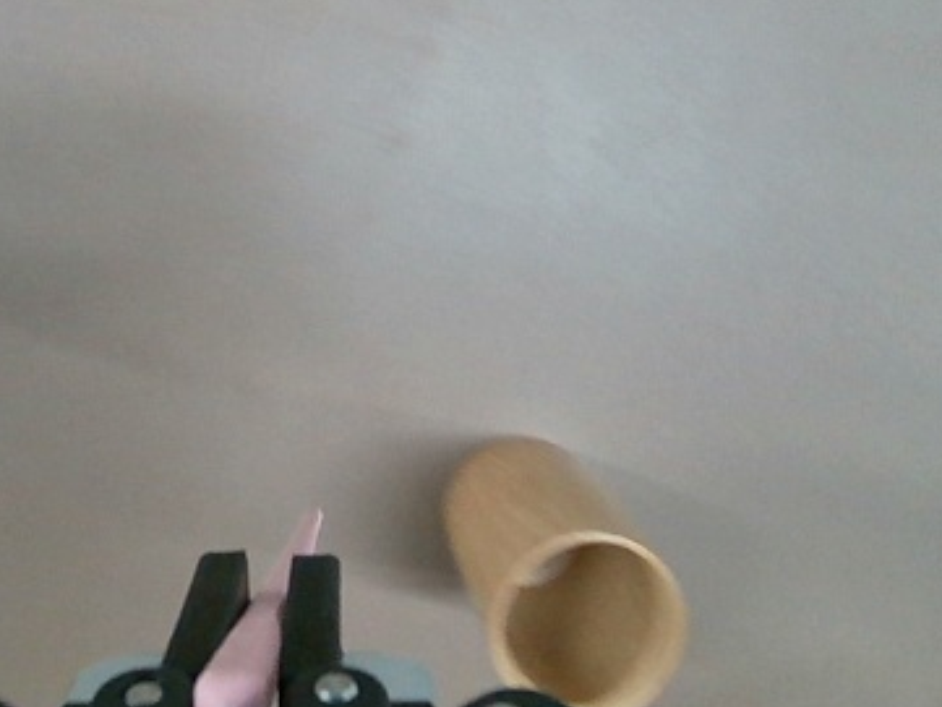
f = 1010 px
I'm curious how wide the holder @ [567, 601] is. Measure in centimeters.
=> ~7.3 centimeters
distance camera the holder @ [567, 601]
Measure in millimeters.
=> ~492 millimeters
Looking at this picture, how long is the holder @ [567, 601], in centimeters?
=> ~14.4 centimeters
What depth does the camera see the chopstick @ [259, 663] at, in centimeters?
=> ~12.5 centimeters
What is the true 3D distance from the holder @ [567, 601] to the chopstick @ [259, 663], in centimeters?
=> ~40.7 centimeters
